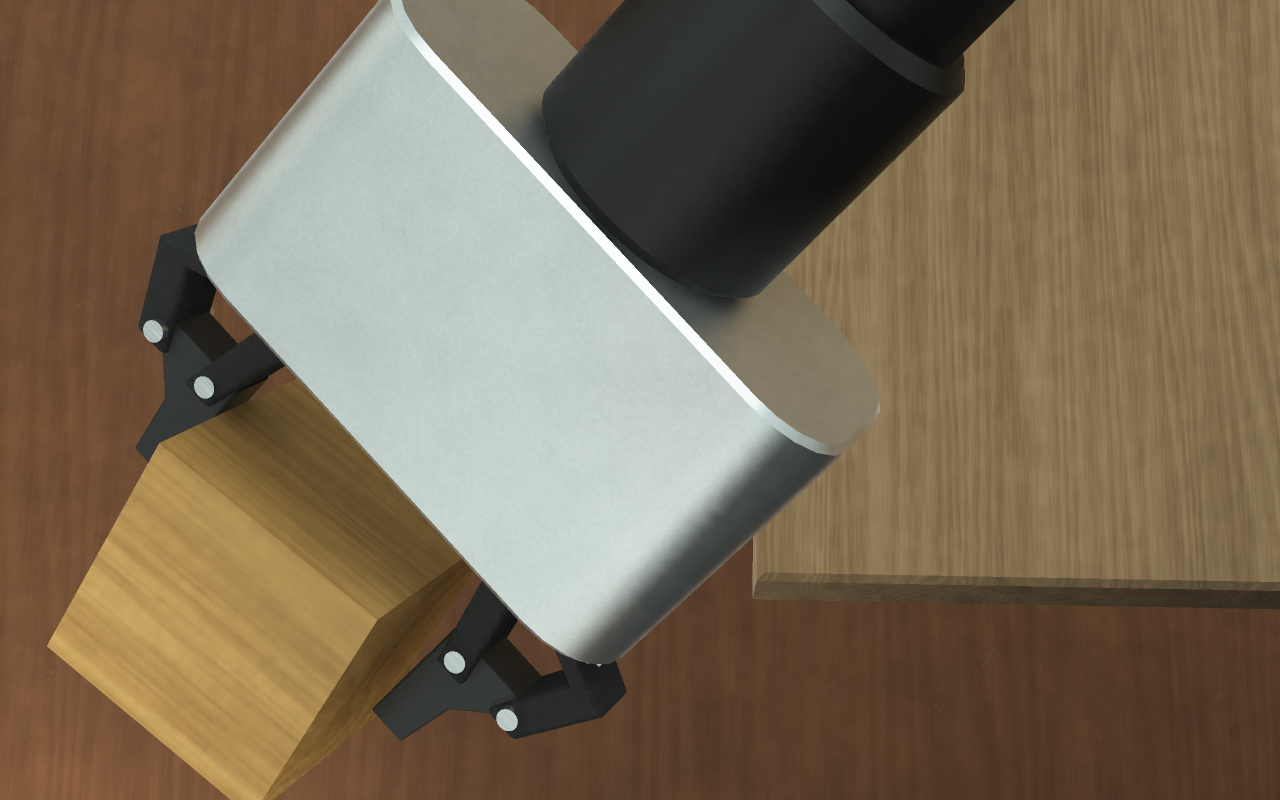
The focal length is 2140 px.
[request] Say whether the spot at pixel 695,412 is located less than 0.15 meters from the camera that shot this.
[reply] No.
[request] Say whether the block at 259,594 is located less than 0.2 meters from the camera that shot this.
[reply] No.
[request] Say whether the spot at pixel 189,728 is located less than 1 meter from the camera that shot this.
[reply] Yes.
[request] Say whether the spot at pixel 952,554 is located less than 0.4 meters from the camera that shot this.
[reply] No.
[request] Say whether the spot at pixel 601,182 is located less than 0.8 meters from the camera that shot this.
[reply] Yes.
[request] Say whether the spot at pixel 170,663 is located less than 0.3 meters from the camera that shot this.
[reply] No.
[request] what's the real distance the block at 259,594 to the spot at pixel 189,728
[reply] 0.035 meters.
